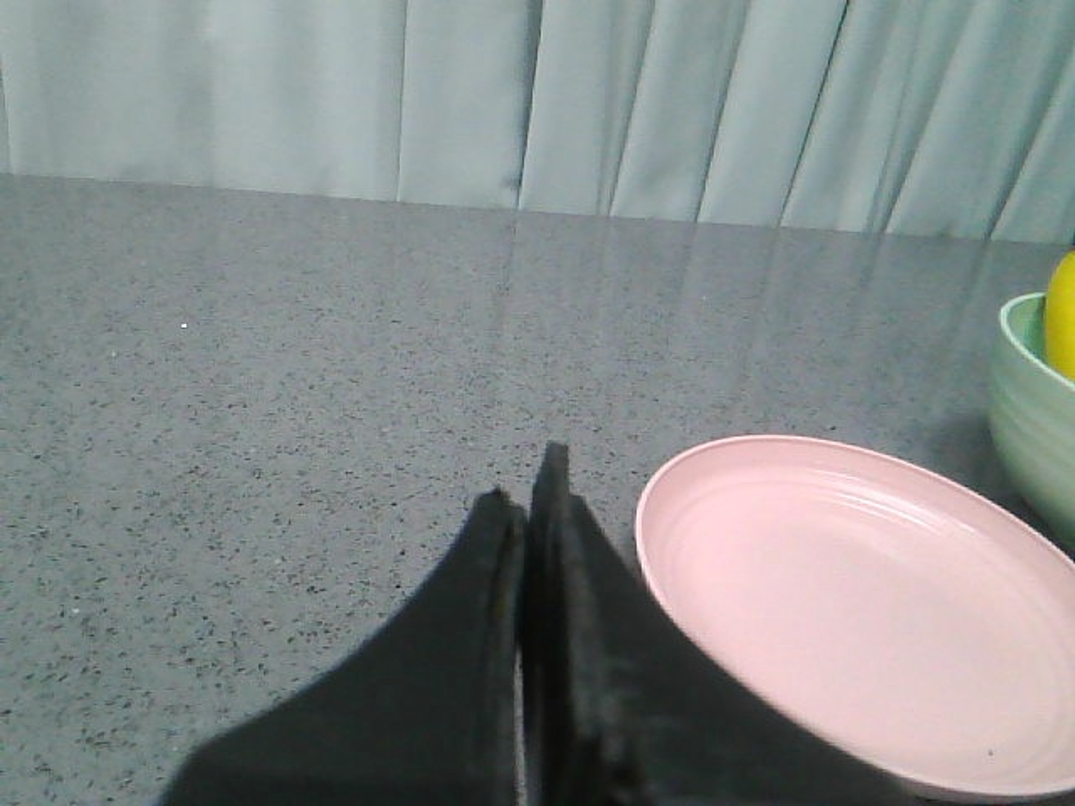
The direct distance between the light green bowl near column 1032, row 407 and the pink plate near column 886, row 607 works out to 12.1 cm.
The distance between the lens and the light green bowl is 38.4 cm.
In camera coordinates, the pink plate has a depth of 34.9 cm.
